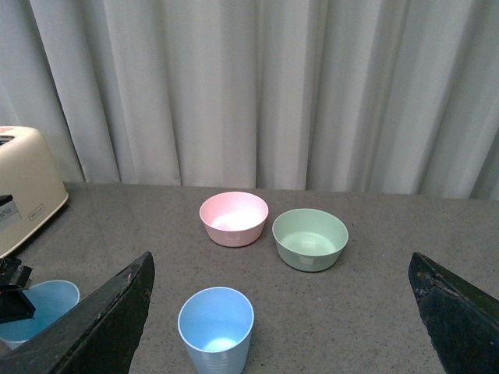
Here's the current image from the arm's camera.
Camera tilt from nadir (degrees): 61°
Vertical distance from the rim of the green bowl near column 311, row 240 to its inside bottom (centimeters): 4.5cm
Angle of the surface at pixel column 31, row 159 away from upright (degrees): 2°
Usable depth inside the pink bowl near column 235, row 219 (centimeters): 4.4cm
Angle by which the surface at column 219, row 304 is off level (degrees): 83°
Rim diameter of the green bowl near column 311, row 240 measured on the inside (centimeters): 11.5cm
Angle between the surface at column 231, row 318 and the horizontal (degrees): 83°
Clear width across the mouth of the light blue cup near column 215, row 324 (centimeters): 7.4cm
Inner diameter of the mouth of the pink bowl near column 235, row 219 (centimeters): 11.4cm
